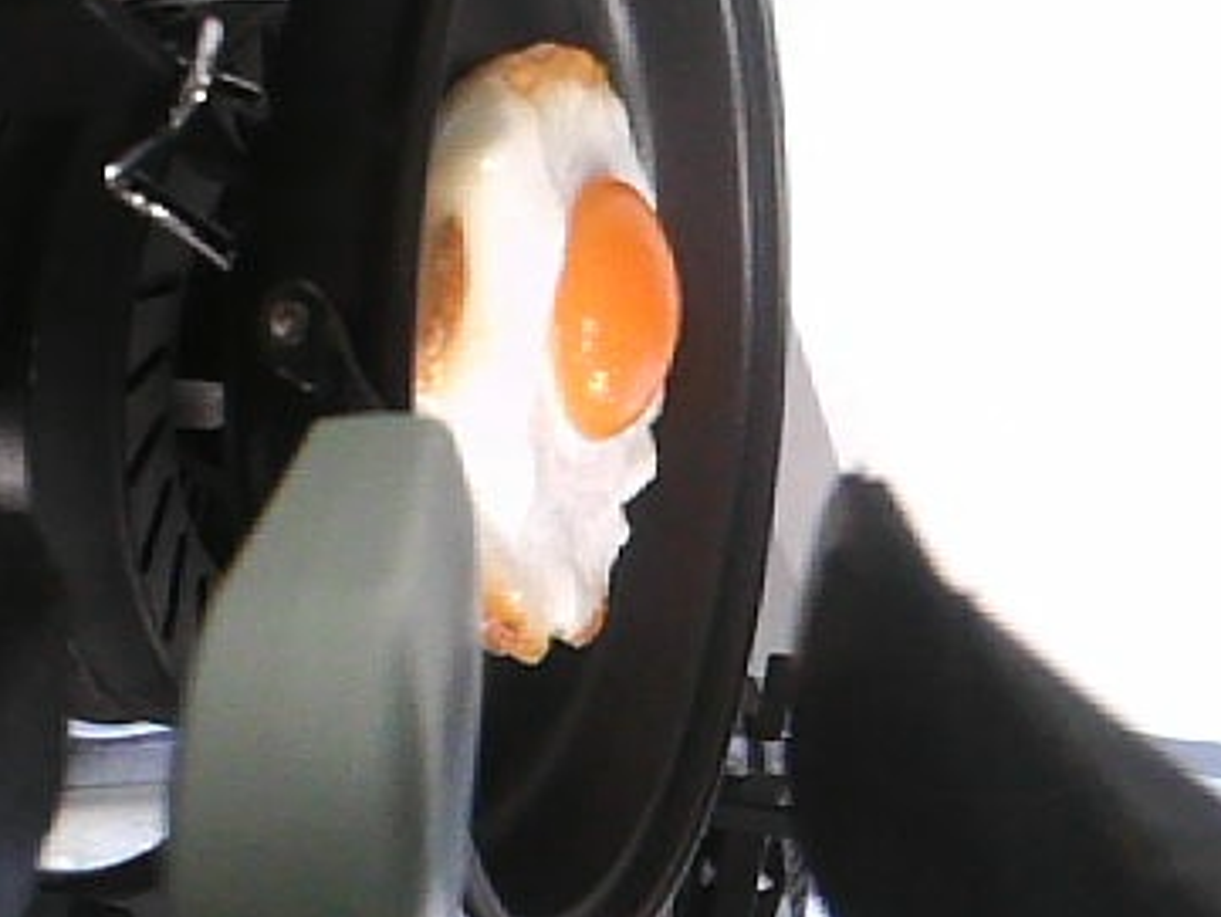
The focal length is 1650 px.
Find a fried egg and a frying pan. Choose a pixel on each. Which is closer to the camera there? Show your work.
Fried egg: pixel (546, 350), depth ≈ 23.6 cm
Frying pan: pixel (691, 116), depth ≈ 29.0 cm
Compare the depths: 23.6 < 29.0
Answer: fried egg
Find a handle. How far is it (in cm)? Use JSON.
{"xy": [319, 793], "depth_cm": 8.6}
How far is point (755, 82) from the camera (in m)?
0.29
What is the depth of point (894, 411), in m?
0.81
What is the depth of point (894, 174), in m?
0.64
